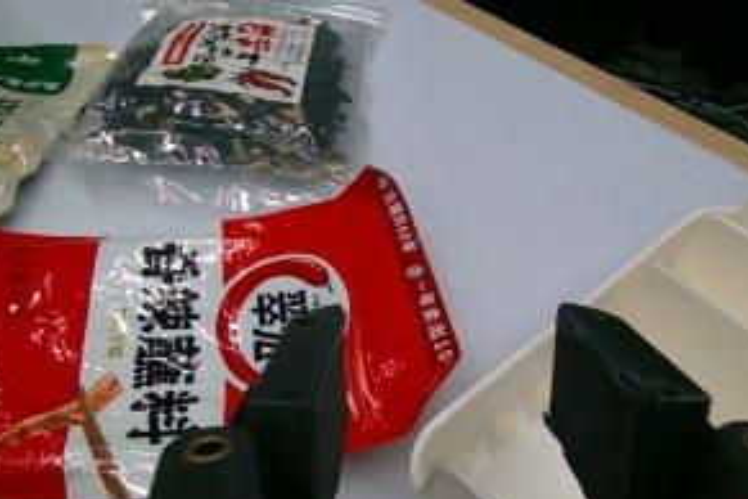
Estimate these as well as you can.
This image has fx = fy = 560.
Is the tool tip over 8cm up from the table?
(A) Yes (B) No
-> A
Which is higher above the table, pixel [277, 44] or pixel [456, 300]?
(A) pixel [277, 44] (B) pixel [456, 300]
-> A
